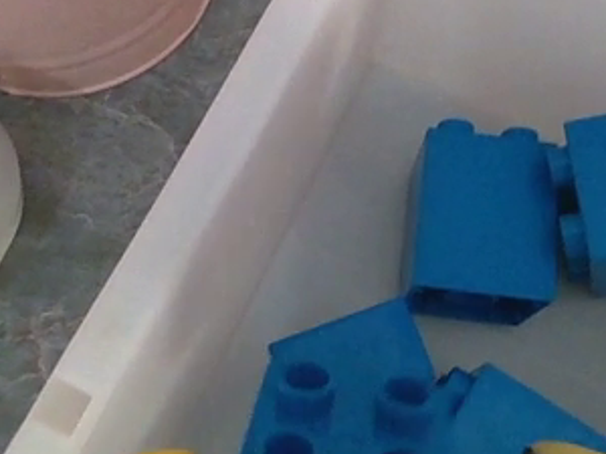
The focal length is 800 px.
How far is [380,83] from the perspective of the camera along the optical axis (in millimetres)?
219

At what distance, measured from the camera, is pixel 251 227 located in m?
0.164

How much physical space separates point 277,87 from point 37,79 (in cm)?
10.0

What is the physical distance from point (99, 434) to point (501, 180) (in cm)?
10.3

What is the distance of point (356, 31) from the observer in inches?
6.99

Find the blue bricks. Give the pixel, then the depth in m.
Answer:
[481, 224], 0.178 m

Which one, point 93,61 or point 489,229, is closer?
point 489,229

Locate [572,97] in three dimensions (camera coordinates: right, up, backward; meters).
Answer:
(0.065, 0.031, -0.188)

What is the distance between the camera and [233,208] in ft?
0.474

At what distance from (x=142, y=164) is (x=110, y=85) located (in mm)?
25

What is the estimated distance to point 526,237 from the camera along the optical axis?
6.97 inches

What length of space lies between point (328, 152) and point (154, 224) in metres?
0.089

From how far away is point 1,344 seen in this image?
20.5cm

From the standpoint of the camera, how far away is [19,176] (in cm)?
20.2

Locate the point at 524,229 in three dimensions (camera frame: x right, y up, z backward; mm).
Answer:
(50, 0, -177)

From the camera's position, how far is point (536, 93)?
0.194 m

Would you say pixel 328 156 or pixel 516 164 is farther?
pixel 328 156

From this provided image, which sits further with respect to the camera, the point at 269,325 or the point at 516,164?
the point at 269,325
